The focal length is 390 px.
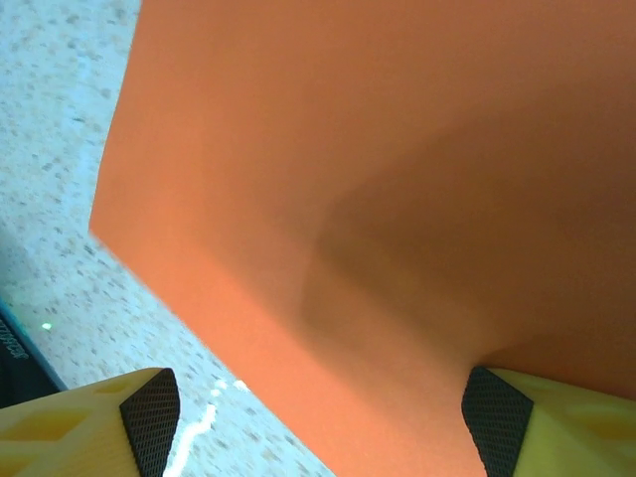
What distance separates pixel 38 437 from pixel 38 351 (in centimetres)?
18.4

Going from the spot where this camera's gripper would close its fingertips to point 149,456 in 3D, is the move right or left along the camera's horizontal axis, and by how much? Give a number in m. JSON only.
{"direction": "left", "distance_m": 0.037}

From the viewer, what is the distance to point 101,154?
0.490 ft

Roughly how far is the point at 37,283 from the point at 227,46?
166 mm

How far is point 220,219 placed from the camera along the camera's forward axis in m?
0.12

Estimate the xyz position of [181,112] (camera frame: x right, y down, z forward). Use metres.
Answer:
(-0.044, -0.041, 0.123)

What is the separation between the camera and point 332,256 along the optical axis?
0.10m

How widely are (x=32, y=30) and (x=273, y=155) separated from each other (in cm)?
13.0

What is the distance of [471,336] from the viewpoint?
90 millimetres

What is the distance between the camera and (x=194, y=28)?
0.375 ft

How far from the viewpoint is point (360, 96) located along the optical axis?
0.09m

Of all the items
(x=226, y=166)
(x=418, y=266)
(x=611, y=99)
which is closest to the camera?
(x=611, y=99)

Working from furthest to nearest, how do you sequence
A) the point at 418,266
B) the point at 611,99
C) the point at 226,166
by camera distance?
the point at 226,166 > the point at 418,266 > the point at 611,99

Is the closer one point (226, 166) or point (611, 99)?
point (611, 99)

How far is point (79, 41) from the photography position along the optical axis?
14.3 cm

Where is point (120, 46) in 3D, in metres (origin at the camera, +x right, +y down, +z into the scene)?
(-0.068, -0.068, 0.132)

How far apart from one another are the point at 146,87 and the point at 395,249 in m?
0.10

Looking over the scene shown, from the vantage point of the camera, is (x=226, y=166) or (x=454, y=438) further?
(x=226, y=166)

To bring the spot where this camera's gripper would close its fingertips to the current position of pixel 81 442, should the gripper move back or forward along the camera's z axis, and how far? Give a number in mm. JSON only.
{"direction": "back", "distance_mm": 34}

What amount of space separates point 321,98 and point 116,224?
0.10m

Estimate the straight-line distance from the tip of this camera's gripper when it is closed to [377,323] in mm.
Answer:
21

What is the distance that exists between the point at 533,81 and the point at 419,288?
5.0cm

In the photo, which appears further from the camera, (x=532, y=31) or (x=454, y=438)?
(x=454, y=438)

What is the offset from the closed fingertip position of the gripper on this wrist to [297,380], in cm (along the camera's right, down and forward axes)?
(-0.8, 0.8, 2.7)

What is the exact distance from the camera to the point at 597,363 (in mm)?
79

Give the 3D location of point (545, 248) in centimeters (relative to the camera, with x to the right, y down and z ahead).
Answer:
(4.6, 0.1, 7.9)

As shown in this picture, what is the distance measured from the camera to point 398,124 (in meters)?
0.09
